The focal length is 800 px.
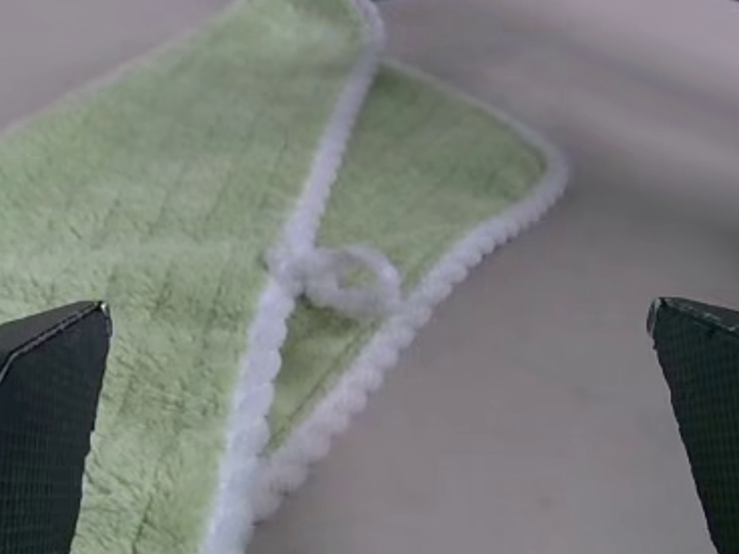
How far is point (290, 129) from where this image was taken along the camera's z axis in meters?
0.277

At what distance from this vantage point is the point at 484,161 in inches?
11.72

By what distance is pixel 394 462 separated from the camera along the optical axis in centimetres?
18.2

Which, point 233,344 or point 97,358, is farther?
point 233,344

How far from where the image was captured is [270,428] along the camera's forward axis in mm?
176

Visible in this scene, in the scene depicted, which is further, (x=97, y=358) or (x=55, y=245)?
(x=55, y=245)

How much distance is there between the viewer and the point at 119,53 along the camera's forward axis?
0.985ft

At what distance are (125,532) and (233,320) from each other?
0.060 metres

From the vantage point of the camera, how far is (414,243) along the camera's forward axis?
0.244 meters

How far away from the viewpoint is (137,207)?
8.57 inches

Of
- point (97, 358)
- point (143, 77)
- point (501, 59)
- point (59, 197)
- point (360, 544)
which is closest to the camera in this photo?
point (97, 358)

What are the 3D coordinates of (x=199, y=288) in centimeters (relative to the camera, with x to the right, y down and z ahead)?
(-4.3, 0.3, 19.6)

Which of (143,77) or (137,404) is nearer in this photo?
(137,404)

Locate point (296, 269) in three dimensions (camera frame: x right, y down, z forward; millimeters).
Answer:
(-19, -2, 205)

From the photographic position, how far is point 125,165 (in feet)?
0.766

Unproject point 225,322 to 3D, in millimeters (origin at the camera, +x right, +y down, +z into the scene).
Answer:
(-35, 11, 189)

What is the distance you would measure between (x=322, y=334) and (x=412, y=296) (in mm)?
34

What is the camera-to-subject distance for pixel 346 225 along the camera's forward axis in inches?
9.53

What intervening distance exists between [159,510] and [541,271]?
150 mm

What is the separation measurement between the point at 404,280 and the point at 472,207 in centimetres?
5.3

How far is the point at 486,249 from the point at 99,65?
0.161 meters

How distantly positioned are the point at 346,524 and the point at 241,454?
1.05 inches

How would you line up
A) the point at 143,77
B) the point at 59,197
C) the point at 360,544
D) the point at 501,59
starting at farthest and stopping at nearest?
the point at 501,59
the point at 143,77
the point at 59,197
the point at 360,544
